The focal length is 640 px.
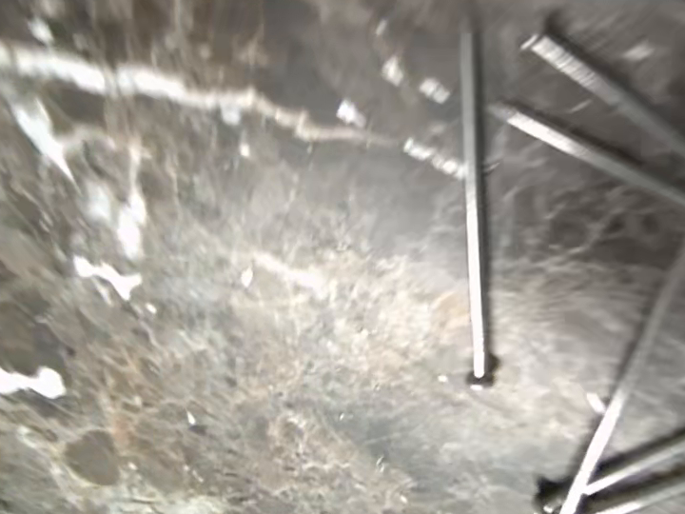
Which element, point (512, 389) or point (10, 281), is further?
point (10, 281)

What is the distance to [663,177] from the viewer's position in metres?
0.115

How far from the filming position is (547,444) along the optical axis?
0.143m

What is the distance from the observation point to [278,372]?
0.543 feet

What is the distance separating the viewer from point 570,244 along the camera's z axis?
127 mm

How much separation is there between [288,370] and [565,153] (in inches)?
3.27

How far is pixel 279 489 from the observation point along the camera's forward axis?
17.6 cm

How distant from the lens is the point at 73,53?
0.161 meters

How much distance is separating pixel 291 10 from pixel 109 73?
0.157 feet

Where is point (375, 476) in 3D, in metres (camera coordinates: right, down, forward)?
(0.010, 0.049, 0.163)

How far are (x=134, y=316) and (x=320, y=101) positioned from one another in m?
0.074

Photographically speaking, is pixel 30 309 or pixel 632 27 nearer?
pixel 632 27

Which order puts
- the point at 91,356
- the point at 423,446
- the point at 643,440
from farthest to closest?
the point at 91,356, the point at 423,446, the point at 643,440

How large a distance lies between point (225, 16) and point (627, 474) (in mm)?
127

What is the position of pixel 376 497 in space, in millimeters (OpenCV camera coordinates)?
(10, 55, 165)

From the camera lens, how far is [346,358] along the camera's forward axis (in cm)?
15.7

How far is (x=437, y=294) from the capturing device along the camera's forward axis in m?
0.142

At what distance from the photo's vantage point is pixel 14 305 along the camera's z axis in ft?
0.628

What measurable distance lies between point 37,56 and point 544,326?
0.131m

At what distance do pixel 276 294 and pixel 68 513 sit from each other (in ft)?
0.316

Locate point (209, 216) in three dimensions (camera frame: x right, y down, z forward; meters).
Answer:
(-0.029, -0.009, 0.160)

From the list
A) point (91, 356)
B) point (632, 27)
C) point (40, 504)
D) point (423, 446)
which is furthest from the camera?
point (40, 504)

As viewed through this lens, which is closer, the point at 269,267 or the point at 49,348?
the point at 269,267
